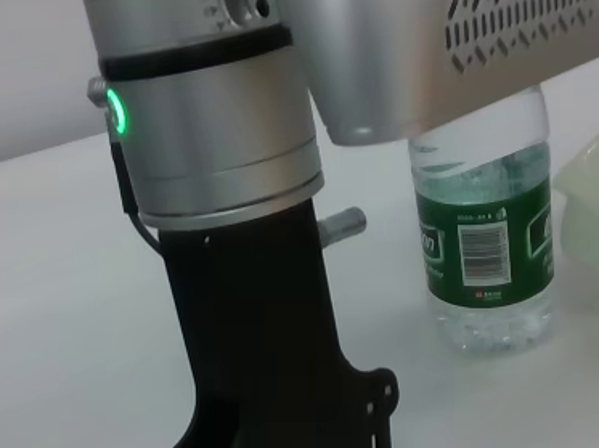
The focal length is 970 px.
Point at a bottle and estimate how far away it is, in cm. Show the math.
Location: (480, 169)
Edge pixels: (420, 233), (549, 215)
Size in the image = sqrt((549 - 420)**2 + (233 - 215)**2) = 130 px
Physical size ~ 5.6 cm
Depth = focal length * physical size / size in the image = 970 * 5.6 / 130 = 41.8 cm
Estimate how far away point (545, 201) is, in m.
0.426
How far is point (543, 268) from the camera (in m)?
0.439
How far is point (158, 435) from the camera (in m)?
0.461
